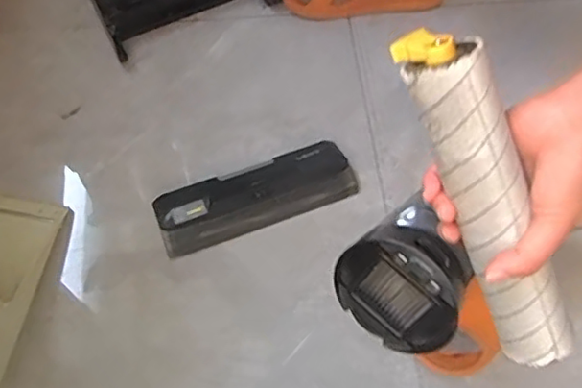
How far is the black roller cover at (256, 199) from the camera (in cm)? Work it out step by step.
Opposite edges: (160, 229), (352, 166)
Actual span across the line of sight ≈ 26.1 cm
Span in pixels = √((352 − 160)² + (229 − 166)²) = 202 px
Focal length ≈ 600 px
Depth = focal length × actual span / span in pixels = 600 × 26.1 / 202 = 77.5 cm
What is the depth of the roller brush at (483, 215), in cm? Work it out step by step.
Opposite edges: (429, 32), (555, 362)
Actual span across the line of sight ≈ 23.1 cm
Span in pixels = √((555 − 429)² + (362 − 32)²) = 353 px
Depth = focal length × actual span / span in pixels = 600 × 23.1 / 353 = 39.3 cm
